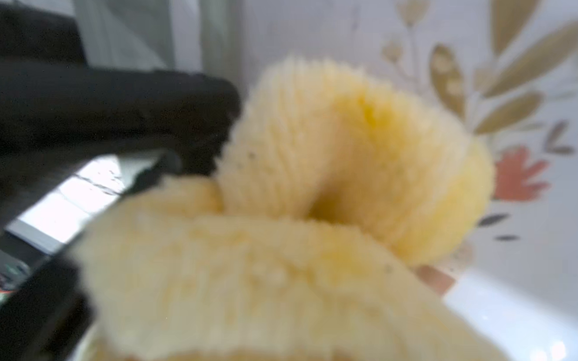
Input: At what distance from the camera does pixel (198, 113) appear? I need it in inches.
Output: 2.8 in
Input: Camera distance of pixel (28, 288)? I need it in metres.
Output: 0.065 m
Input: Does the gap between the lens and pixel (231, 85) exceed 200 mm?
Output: no
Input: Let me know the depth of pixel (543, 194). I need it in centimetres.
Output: 6.3 cm
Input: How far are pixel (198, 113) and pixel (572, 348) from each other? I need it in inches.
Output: 5.0 in
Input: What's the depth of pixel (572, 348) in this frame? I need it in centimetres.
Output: 8.6 cm
